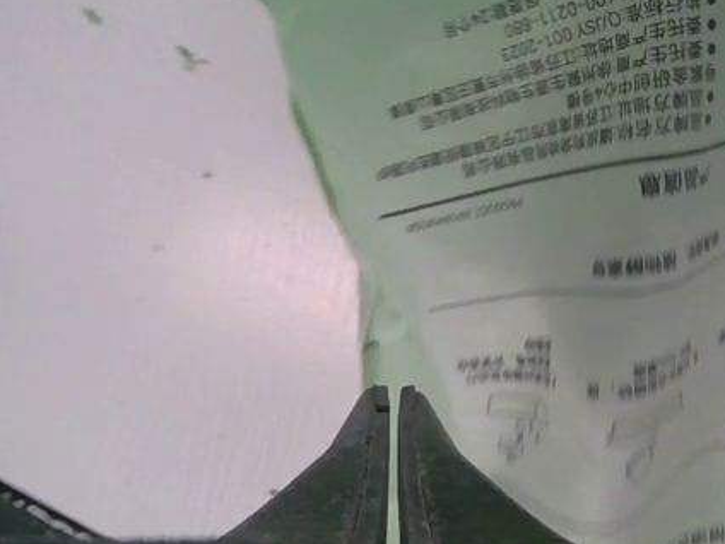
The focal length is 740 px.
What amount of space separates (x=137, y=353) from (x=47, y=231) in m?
0.060

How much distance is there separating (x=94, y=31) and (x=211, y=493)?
189 millimetres

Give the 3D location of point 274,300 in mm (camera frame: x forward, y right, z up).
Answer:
(273, -32, -11)

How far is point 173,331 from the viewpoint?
11.61 inches

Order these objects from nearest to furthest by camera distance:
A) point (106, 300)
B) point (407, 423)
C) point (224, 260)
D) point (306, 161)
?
point (407, 423) → point (306, 161) → point (224, 260) → point (106, 300)

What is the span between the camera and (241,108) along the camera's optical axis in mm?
252

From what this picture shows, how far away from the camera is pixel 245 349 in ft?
0.934

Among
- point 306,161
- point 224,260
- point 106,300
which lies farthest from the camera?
point 106,300

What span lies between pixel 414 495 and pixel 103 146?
225mm

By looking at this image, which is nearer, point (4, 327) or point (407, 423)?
point (407, 423)

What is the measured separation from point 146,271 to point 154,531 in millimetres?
131

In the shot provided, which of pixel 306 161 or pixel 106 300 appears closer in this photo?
pixel 306 161

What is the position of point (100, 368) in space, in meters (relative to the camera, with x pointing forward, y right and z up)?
(0.317, -0.111, -0.041)

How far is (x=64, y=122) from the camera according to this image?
281 millimetres

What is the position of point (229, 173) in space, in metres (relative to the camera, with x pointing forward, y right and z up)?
(0.262, -0.046, 0.034)

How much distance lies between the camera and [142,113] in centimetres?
26.7

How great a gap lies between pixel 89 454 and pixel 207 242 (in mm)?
132

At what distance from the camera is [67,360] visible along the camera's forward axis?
1.057ft

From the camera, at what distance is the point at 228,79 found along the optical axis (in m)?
0.250

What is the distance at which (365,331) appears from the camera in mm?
262

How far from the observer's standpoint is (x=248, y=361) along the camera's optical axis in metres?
0.286

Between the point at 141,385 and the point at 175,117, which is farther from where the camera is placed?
the point at 141,385

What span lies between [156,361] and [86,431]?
2.39 inches
